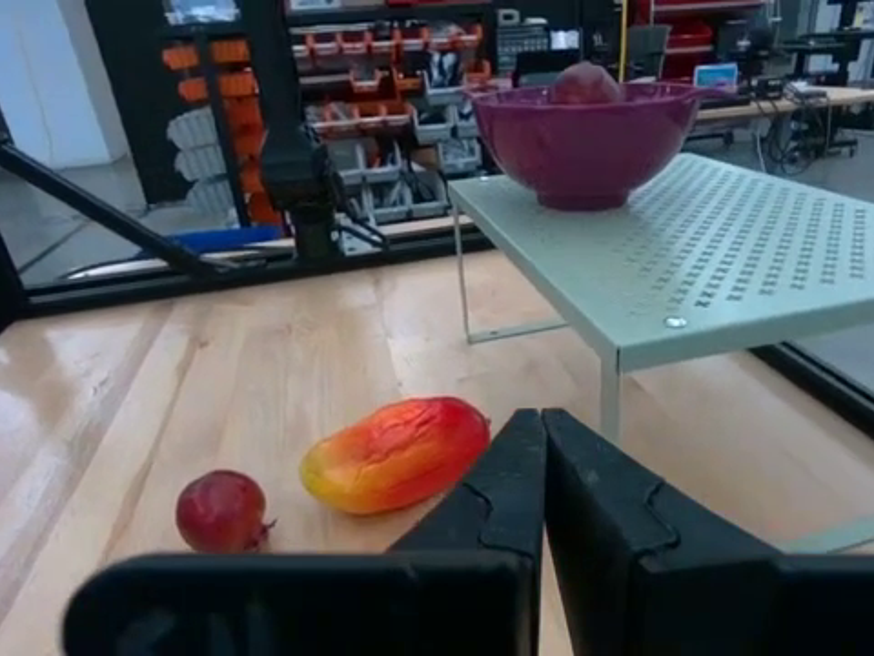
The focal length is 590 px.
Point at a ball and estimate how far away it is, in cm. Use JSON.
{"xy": [223, 511], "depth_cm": 32.9}
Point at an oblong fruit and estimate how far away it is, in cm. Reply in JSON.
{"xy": [396, 454], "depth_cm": 35.6}
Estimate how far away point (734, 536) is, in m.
0.060
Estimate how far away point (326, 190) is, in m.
0.717
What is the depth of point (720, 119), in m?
2.506
